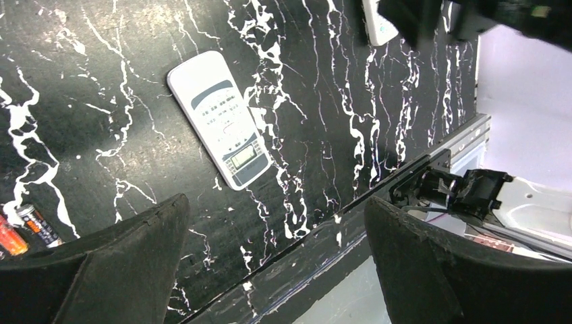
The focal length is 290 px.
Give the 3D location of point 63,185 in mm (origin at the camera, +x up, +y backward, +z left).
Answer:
(-17, -226, 170)

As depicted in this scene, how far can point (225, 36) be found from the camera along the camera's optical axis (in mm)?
274

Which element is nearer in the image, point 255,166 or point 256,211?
point 255,166

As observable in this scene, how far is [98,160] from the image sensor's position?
23.6 cm

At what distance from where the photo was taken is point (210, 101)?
0.263 meters

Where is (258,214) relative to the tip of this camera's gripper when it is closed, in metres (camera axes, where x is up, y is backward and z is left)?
(-0.042, -0.199, 0.024)

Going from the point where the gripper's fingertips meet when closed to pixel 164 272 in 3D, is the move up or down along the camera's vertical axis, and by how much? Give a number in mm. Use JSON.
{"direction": "down", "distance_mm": 26}

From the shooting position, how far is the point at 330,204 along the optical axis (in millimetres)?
422

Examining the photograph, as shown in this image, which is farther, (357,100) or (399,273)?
(357,100)

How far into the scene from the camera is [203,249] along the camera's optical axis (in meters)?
0.314

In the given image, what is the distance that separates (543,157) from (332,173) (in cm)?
55.6

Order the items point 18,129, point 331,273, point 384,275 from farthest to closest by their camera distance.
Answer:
1. point 331,273
2. point 18,129
3. point 384,275

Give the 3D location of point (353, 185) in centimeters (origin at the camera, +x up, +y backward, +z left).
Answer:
(-3.2, -44.4, -11.0)

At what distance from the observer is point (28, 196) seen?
0.214m

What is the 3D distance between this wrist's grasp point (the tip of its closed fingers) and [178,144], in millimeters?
158

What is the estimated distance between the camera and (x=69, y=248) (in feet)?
0.262

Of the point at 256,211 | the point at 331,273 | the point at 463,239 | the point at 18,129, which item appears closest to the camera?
the point at 463,239

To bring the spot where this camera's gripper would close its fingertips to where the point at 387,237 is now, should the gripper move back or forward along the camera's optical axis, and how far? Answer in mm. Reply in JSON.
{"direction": "back", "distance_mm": 32}

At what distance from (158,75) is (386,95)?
0.328m

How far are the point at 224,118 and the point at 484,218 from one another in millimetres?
436

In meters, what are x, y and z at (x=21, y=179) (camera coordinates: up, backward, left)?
(-0.010, -0.210, 0.189)

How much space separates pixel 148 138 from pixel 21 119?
85 mm

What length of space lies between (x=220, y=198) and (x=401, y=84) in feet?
1.092

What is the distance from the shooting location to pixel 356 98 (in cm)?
40.1

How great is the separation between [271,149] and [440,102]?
38.7cm

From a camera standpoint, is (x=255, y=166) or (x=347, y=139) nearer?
(x=255, y=166)

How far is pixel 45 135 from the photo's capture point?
21.2cm
